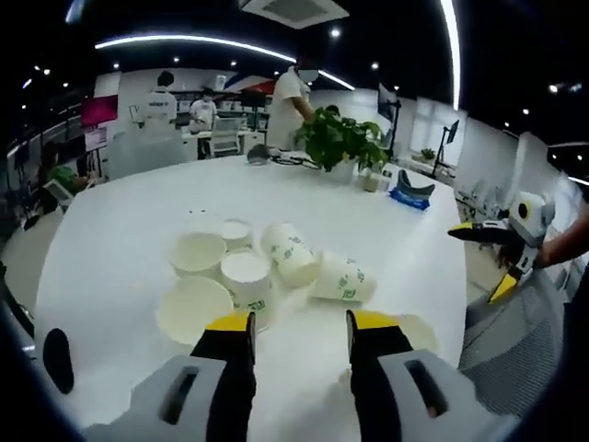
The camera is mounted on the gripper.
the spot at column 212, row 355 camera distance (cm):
6.0
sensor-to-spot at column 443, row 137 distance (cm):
214.9
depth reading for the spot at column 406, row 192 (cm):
69.0
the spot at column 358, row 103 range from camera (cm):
509.1
